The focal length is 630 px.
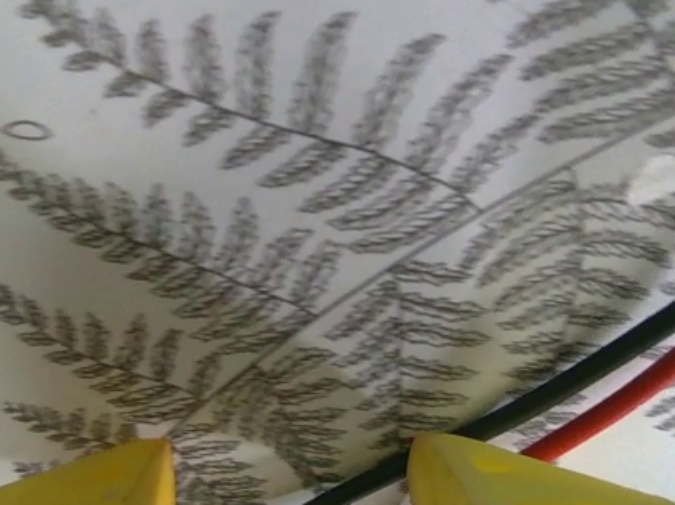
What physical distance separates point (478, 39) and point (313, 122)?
20 mm

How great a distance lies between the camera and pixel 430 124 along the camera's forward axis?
0.237 feet

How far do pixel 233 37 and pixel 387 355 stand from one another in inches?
1.82

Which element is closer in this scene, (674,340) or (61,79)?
(61,79)

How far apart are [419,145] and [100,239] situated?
4.1 centimetres

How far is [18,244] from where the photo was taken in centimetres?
7.5

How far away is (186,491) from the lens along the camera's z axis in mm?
97

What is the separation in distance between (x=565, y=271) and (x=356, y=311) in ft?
0.09

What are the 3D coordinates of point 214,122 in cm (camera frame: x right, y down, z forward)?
(-1.4, -1.5, 7.0)

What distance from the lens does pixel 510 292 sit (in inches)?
3.29

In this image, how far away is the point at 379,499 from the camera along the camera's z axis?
100 mm

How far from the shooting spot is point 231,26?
0.07 m

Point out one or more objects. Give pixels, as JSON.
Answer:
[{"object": "black cable", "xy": [569, 367]}]

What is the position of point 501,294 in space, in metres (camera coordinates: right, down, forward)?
(0.021, 0.005, 0.083)

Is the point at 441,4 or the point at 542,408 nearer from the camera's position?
the point at 441,4

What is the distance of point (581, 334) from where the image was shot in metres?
0.09

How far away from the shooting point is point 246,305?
0.268ft
